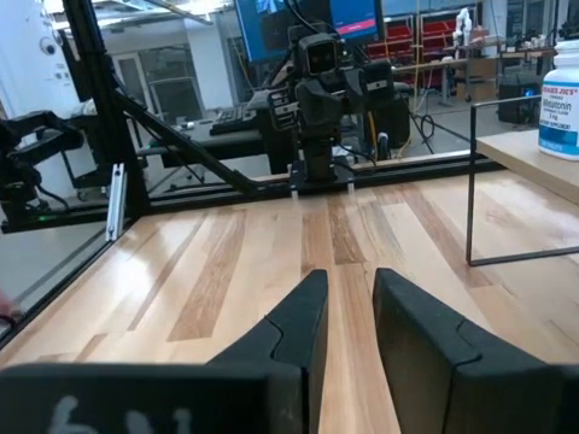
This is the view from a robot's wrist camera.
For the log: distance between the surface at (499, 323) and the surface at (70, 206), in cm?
84 cm.
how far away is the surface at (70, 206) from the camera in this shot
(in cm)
86 cm.
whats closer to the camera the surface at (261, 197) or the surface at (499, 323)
The surface at (499, 323).
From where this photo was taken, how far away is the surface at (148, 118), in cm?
78 cm.
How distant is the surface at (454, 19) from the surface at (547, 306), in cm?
400 cm.
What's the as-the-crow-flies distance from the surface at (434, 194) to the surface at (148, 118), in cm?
55 cm.
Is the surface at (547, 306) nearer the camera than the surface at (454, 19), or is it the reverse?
The surface at (547, 306).
